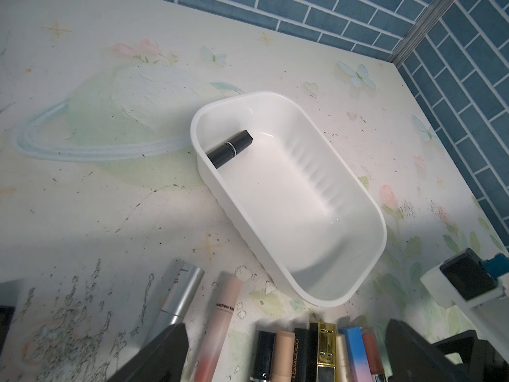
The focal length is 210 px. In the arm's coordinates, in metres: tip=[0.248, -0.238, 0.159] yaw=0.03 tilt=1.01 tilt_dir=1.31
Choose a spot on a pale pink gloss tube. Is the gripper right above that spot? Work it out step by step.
Pale pink gloss tube: pixel (213, 343)
Going straight down, the gripper lands at: (225, 325)
Offset right in the picture ≈ -0.009 m
Offset up in the picture ≈ -0.014 m
Picture right, in the arm's axes = (cos(yaw), sin(yaw)) = (cos(0.03), sin(0.03)) = (1.000, 0.030)
Picture up, in the arm's axes = (-sin(yaw), cos(yaw)) = (-0.030, 1.000)
Move = offset right × picture right + offset up × picture up = -0.009 × (1.000, 0.030) + (-0.014) × (-0.030, 1.000) = (-0.009, -0.014) m
New position = tip + move = (0.248, -0.238) + (-0.009, -0.014) = (0.239, -0.252) m
Length of the move = √((-0.009)² + (-0.014)²) = 0.017 m
Lined up (within 0.02 m)? 0.017 < 0.02, so yes
